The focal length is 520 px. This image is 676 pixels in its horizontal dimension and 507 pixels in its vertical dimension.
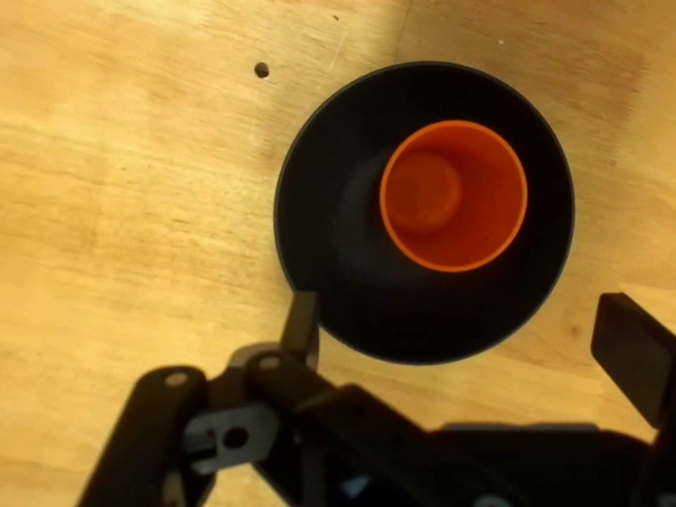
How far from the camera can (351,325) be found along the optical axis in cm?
32.7

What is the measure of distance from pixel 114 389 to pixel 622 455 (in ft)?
1.166

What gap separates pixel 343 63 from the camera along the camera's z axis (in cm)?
33.6

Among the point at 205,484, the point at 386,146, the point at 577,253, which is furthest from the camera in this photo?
the point at 577,253

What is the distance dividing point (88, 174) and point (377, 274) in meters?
0.200

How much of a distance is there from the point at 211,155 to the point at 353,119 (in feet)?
0.331

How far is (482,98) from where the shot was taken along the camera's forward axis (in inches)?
11.63

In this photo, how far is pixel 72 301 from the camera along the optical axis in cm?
35.9

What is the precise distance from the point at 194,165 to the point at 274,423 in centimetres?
26.3

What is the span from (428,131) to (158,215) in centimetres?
18.9

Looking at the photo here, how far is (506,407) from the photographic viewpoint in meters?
0.386

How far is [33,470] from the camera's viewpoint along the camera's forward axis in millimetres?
380

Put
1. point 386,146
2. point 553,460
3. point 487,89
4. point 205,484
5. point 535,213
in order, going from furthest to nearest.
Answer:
point 386,146, point 535,213, point 487,89, point 205,484, point 553,460

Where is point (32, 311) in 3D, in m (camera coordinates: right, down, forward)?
(-0.205, 0.039, 0.359)

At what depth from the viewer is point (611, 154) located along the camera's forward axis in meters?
0.353

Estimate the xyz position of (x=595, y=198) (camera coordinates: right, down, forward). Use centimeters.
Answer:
(18.3, -3.9, 35.8)

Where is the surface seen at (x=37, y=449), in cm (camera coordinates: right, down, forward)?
(-21.2, 13.9, 37.7)

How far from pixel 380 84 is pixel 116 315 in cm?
23.4

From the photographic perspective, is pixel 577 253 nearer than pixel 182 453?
No

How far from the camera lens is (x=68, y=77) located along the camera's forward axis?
33.3 cm

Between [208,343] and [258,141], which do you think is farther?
[208,343]

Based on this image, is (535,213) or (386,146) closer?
(535,213)

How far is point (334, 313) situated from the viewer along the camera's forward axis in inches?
12.86
